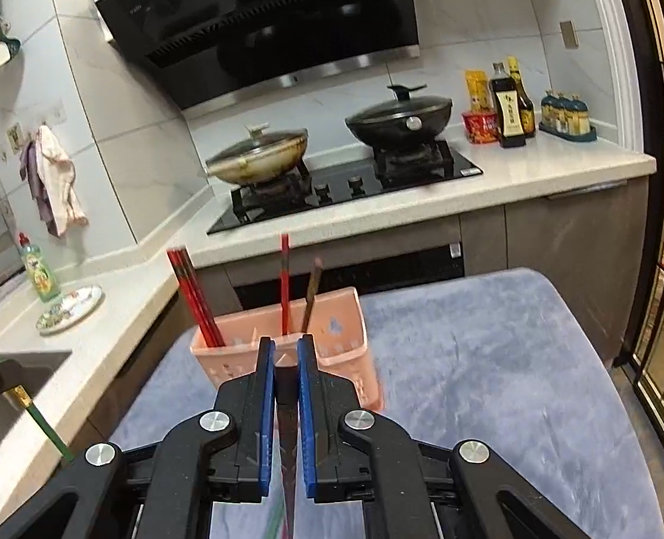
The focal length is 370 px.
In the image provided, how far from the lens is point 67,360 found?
0.548 meters

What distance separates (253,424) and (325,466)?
21mm

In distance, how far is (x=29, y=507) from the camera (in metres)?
0.041

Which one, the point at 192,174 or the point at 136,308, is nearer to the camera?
the point at 136,308

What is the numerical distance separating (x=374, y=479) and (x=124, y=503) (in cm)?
5.2

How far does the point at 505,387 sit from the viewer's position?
1.272 feet

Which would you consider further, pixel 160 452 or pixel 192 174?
pixel 192 174

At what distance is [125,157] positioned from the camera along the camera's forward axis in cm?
88.5

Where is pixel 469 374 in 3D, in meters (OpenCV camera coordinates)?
(0.173, 0.130, 0.425)

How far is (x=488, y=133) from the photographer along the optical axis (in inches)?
43.00

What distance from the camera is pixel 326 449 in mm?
74

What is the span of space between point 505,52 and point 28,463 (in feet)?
5.616

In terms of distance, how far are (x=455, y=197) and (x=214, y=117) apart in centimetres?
96.1

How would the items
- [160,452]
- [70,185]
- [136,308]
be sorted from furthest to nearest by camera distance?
[70,185] > [136,308] > [160,452]

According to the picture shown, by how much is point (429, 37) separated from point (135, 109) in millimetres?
1036

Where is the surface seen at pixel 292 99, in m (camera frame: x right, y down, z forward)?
(-0.131, -0.619, 1.239)

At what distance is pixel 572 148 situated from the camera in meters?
0.891

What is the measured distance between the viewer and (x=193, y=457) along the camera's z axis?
0.064 metres

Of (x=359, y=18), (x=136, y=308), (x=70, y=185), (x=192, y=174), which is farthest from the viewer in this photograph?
(x=192, y=174)

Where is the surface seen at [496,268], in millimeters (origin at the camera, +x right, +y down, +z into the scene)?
(424, -1, 886)

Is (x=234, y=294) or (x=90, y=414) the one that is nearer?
(x=90, y=414)

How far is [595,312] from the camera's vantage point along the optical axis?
94.5cm

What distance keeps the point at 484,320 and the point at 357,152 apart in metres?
0.948
